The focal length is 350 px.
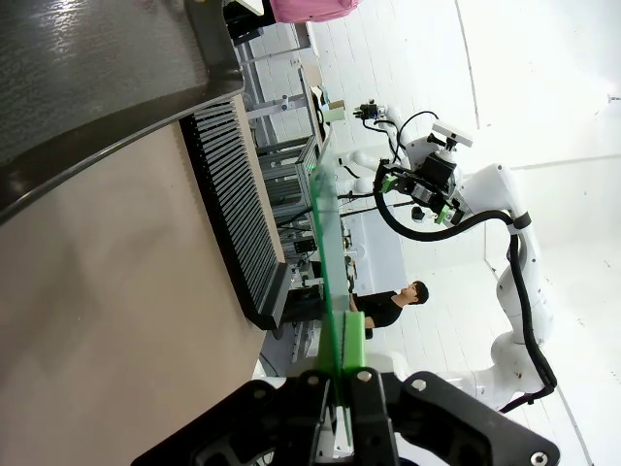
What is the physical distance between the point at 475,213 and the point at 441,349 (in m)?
3.40

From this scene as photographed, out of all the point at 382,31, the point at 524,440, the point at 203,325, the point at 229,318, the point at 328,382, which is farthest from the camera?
the point at 382,31

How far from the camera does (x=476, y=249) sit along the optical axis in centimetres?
465.4

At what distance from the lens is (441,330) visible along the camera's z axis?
12.578ft

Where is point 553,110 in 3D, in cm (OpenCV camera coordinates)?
(299.9, -158.1, 341.9)

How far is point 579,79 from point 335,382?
193.72 inches

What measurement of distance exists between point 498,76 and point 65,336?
438.8cm

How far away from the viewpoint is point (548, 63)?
315.1 centimetres

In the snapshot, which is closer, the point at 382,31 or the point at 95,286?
the point at 95,286

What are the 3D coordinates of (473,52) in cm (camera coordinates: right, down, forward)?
(183.4, -208.3, 328.5)

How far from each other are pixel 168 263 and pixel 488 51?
4.19 m

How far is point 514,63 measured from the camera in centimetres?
325.5

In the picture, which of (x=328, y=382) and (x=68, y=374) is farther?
(x=68, y=374)

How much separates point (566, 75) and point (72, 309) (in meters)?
4.87

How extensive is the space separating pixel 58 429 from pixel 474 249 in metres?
5.15

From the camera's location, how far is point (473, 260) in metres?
4.75

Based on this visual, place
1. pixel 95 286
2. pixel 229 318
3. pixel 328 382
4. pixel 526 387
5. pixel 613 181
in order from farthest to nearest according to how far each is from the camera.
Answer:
pixel 613 181 → pixel 526 387 → pixel 229 318 → pixel 95 286 → pixel 328 382

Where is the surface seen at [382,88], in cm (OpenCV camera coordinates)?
(79.5, -165.3, 361.1)

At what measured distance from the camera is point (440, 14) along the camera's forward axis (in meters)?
3.12

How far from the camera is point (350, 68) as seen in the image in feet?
11.55

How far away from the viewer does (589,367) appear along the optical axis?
2623 millimetres

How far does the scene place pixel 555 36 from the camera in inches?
115.88
